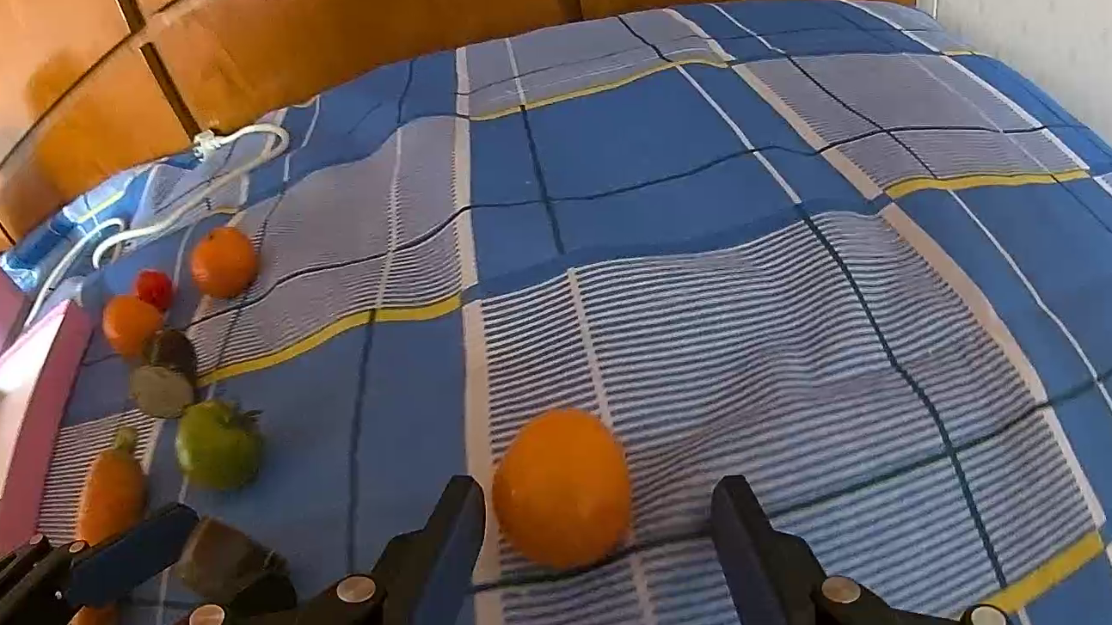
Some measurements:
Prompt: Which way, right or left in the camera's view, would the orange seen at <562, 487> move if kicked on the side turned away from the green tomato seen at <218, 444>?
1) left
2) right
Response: 1

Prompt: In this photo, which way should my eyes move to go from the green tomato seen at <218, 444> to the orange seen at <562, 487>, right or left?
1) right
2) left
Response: 1

